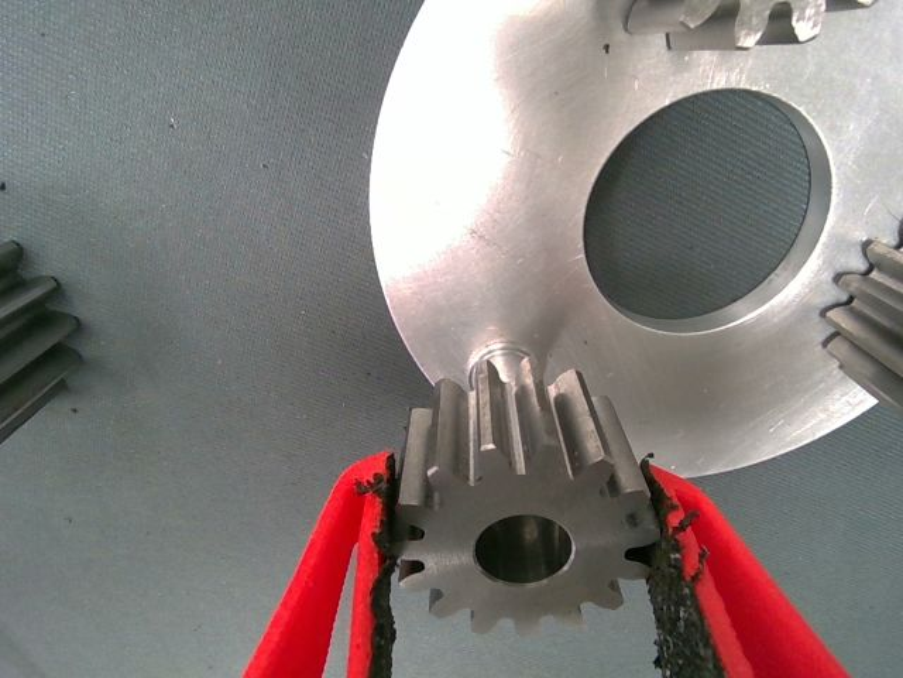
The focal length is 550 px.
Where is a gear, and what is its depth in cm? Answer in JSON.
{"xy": [525, 507], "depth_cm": 8.0}
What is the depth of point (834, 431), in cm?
15.0
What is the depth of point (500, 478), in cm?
7.8
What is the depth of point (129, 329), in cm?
13.2
